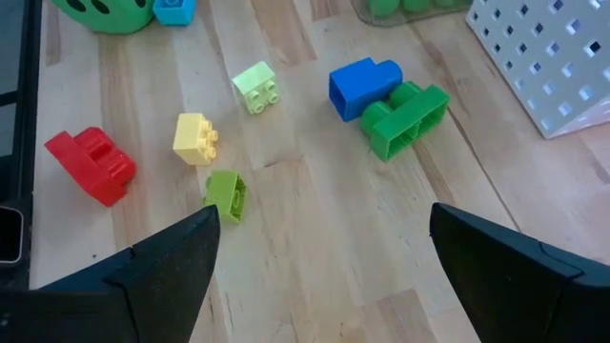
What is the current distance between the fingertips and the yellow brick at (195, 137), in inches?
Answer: The yellow brick at (195, 137) sits 7 in from the gripper's fingertips.
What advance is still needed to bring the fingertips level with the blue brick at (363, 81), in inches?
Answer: The approach depth from the fingertips to the blue brick at (363, 81) is about 6 in.
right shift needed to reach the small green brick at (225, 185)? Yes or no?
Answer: no
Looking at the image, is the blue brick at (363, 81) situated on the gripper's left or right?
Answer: Horizontally, the blue brick at (363, 81) is offset from the gripper to the right.
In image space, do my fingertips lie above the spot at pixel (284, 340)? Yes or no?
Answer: Yes.
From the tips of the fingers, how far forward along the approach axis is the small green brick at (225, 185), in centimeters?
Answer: The small green brick at (225, 185) lies ahead of the gripper tips, along the gripper axis, by 11 cm.
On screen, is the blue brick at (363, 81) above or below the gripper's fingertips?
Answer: In the photo, the blue brick at (363, 81) is above the gripper's fingertips.
